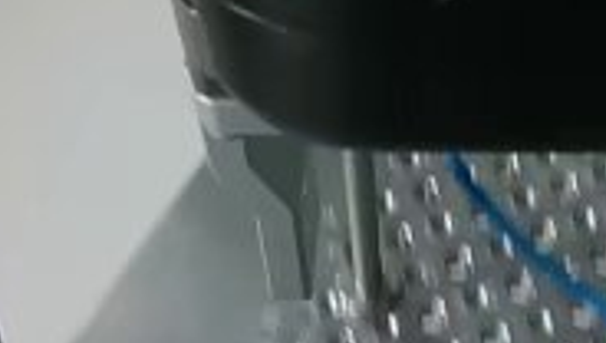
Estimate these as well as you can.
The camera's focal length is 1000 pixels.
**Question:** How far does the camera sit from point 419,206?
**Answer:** Around 31.4 cm.

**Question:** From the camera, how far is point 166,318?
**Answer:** Somewhere near 29.8 cm.

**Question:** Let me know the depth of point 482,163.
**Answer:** Close to 32.1 cm.

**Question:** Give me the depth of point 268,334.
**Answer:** Close to 29.1 cm.

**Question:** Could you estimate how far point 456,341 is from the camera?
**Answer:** Looks like 28.3 cm.

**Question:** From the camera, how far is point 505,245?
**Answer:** 30.2 cm.

